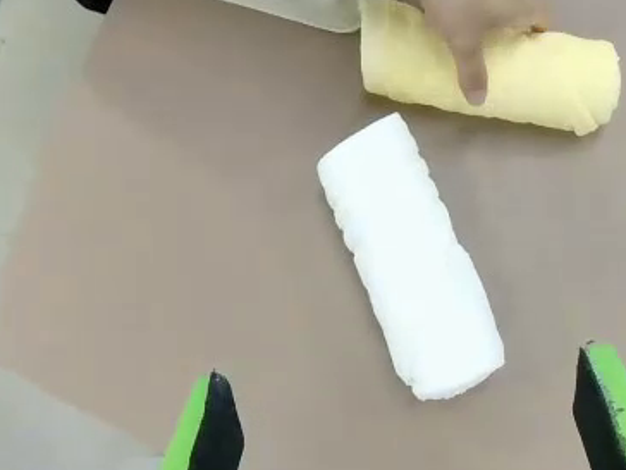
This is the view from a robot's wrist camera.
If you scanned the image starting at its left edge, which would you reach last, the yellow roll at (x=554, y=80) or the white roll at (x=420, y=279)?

the yellow roll

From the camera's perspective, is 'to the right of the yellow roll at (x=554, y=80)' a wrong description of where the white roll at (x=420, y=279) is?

yes

